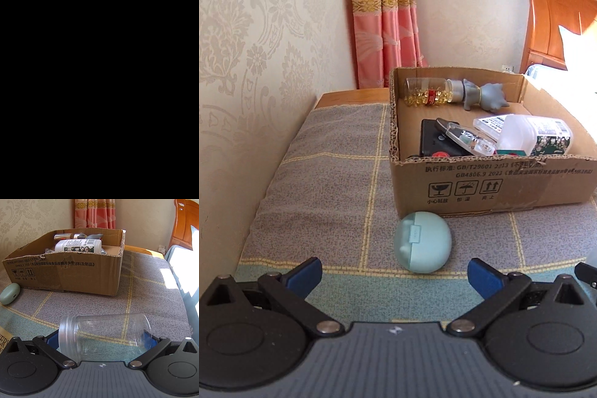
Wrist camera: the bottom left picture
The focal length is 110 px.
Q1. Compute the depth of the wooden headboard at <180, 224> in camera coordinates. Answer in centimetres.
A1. About 75.7 centimetres.

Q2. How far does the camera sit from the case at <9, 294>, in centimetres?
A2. Estimated at 18.1 centimetres.

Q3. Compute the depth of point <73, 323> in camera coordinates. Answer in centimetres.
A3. Approximately 10.7 centimetres.

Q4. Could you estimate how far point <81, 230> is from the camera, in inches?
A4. It's roughly 13.1 inches from the lens.

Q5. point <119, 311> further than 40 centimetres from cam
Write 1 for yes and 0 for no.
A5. 0

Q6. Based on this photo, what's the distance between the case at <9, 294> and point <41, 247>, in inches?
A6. Straight line: 7.6 inches.

